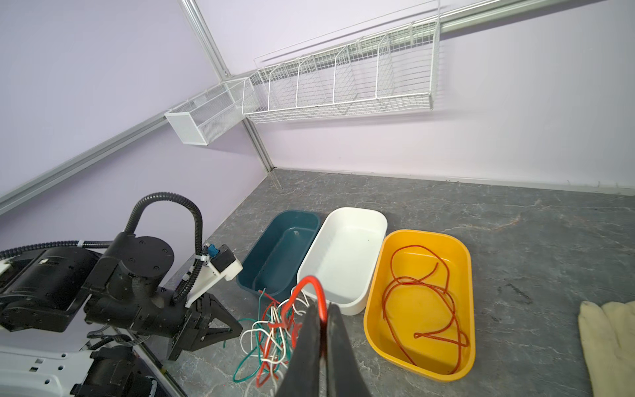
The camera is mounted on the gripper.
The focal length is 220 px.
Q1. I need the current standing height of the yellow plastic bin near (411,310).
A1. Approximately 5.6 centimetres.

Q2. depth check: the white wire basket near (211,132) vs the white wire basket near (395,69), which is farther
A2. The white wire basket near (211,132).

